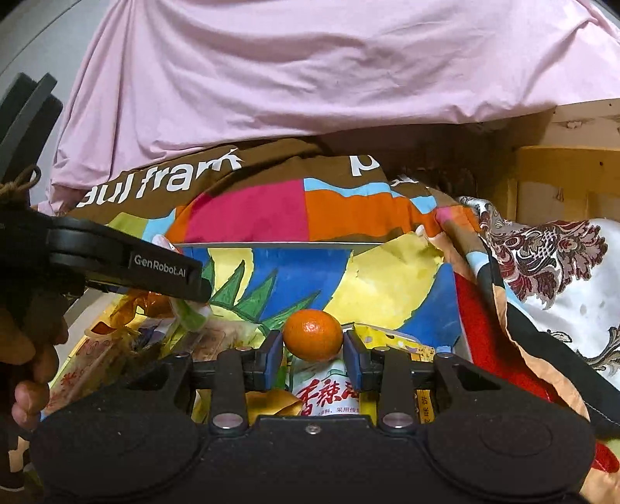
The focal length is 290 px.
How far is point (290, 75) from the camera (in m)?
0.40
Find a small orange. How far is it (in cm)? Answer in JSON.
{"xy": [310, 333], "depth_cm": 12.9}
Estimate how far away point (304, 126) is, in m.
0.41
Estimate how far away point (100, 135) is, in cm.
56.3
